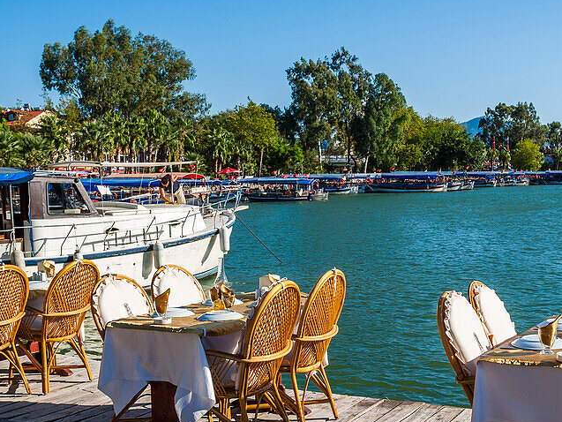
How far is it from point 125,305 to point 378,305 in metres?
13.1

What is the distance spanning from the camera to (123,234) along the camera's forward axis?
18.0 m

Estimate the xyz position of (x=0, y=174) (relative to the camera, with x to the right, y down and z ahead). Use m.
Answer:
(-6.04, -0.77, 15.30)

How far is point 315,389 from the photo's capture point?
24.3 ft

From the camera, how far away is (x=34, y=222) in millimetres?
16391

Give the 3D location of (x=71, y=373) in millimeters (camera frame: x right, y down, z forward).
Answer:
(-2331, 1815, 7733)

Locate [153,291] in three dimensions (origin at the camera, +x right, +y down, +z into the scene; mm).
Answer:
(-1236, 793, 6747)

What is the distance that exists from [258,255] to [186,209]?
10.9 metres

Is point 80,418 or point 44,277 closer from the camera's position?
point 80,418

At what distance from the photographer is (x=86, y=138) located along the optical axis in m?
64.6

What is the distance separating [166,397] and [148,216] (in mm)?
14181

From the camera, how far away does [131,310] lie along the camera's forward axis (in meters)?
6.22

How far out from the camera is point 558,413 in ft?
12.2

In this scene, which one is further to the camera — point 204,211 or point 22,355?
point 204,211

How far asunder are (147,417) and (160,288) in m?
1.44

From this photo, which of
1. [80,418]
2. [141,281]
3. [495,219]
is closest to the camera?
[80,418]

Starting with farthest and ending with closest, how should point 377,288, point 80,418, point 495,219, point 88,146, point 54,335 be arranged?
point 88,146 → point 495,219 → point 377,288 → point 54,335 → point 80,418

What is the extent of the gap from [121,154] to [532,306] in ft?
205

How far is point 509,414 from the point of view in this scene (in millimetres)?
3860

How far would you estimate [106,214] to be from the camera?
1925cm

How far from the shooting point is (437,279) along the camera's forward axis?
23468mm

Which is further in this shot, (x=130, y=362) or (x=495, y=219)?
(x=495, y=219)

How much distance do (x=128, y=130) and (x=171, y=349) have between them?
6577 cm
